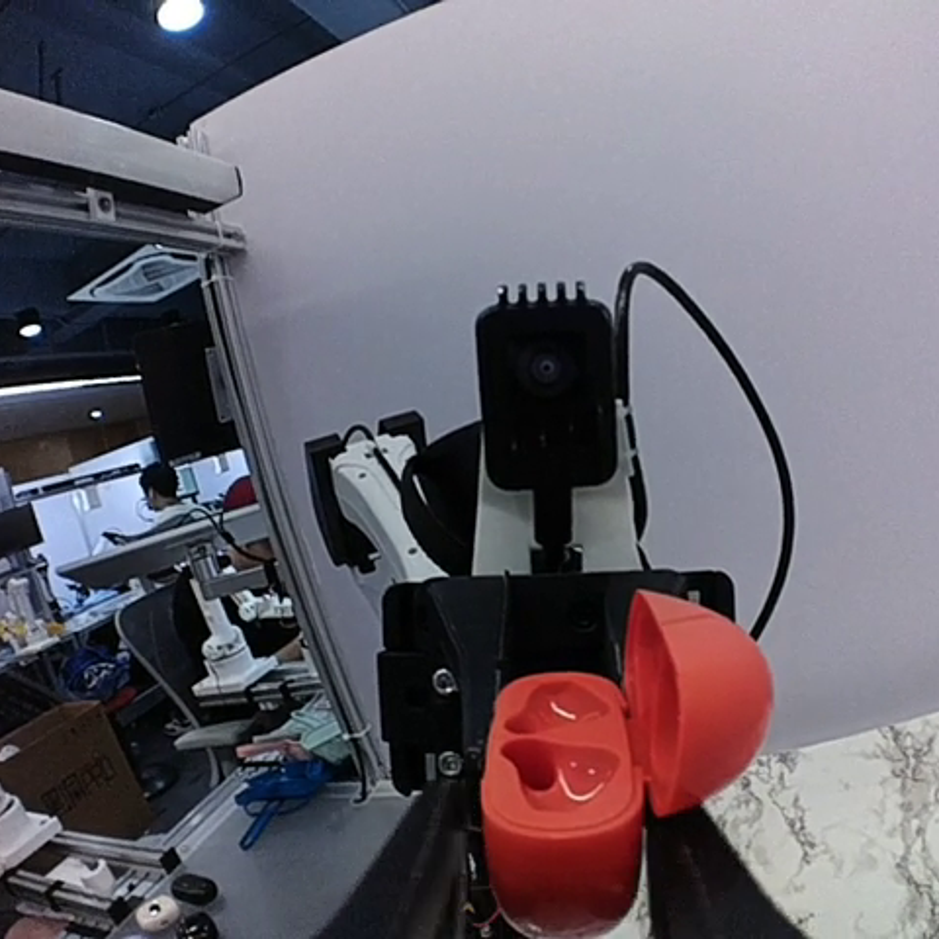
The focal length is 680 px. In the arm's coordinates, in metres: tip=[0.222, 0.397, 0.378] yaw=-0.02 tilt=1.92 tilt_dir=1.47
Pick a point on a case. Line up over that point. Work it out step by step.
Case: pixel (564, 783)
Where the gripper would land: below the picture
Offset right in the picture: about 0.003 m
Offset up in the picture: about -0.011 m (as if seen from straight overhead; perspective puts the point's pixel above the landing spot)
Picture right, in the arm's axes = (cos(yaw), sin(yaw)) = (cos(-0.02), sin(-0.02)) = (1.000, -0.020)
Picture up, in the arm's axes = (-sin(yaw), cos(yaw)) = (0.020, 1.000)
Move = offset right * picture right + offset up * picture up = 0.003 * (1.000, -0.020) + (-0.011) * (0.020, 1.000) = (0.003, -0.011) m
New position = tip + move = (0.222, 0.397) + (0.003, -0.011) = (0.225, 0.386) m
Distance to move = sqrt(0.003^2 + (-0.011)^2) = 0.011 m
Lined up to begin with (within 0.02 m)? 0.011 < 0.02, so yes
